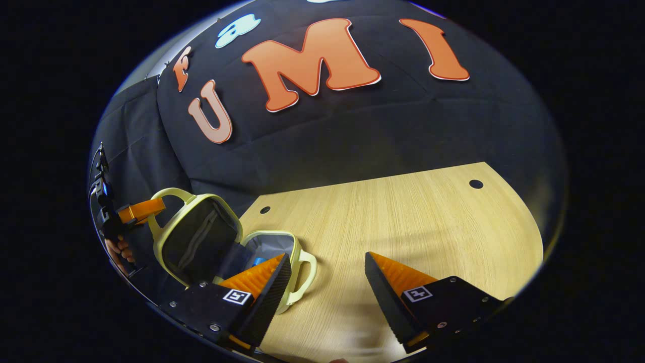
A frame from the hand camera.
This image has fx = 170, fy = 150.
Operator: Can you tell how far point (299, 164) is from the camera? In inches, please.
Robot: ~24.2 in
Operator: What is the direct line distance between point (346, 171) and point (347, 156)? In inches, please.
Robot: ~3.0 in
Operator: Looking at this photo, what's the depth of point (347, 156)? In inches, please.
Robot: ~21.7 in
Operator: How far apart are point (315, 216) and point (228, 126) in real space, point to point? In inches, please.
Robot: ~20.9 in
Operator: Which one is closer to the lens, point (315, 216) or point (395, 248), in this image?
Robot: point (395, 248)
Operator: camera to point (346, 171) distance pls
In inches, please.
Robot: ~23.7 in
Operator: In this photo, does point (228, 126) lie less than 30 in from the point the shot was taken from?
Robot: yep
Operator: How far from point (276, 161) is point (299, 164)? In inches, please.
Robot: ~3.7 in
